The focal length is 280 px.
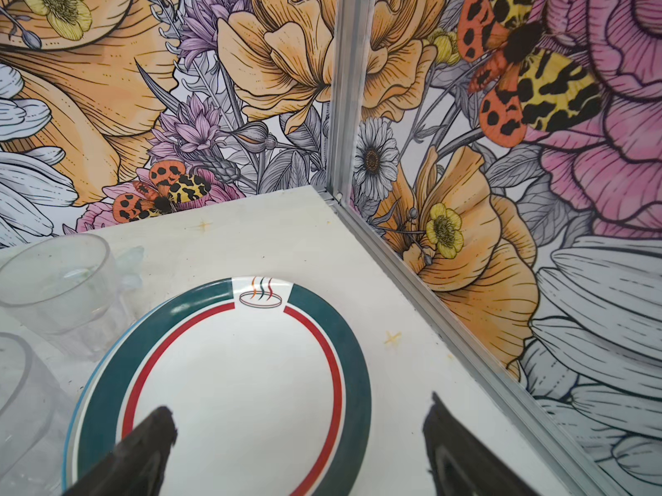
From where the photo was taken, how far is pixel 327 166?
21.25 inches

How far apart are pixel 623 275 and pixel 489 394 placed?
0.13 metres

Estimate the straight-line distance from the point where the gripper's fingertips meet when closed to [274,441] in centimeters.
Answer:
11.8

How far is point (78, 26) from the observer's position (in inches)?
11.37

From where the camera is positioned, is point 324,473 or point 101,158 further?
point 101,158

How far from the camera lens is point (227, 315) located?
0.25m

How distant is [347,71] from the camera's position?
43.8 cm

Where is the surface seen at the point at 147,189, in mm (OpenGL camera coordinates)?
(-288, 86, -409)

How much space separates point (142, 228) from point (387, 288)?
0.36 m

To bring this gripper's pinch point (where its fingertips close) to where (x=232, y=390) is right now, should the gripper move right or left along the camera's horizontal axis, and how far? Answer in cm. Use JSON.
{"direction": "left", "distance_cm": 6.5}

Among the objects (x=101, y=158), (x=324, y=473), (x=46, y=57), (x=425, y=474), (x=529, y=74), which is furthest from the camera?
(x=101, y=158)

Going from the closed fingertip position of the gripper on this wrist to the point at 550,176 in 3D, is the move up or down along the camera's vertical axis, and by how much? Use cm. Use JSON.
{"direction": "up", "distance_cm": 11.0}

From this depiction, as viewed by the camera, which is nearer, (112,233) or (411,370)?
(411,370)

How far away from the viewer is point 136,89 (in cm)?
34.1

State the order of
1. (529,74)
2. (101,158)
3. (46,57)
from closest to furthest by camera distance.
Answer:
(529,74) < (46,57) < (101,158)

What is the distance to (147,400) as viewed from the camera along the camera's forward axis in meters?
0.19

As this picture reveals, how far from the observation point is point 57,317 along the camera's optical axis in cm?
18.9

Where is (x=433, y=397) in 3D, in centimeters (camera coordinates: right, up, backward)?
(8.7, -12.1, -24.7)

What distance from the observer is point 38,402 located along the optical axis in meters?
0.15

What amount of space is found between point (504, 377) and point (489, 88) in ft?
0.91

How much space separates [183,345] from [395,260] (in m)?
0.33

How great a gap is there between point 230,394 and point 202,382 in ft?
0.08

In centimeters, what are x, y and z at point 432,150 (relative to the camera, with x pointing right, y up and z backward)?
(11.9, 10.9, -36.0)

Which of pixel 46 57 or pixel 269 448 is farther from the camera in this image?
pixel 46 57

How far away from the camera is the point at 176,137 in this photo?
15.42 inches

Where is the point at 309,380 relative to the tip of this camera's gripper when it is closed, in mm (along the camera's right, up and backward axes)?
(-5, -42, -122)

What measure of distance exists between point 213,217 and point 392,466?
0.37 m
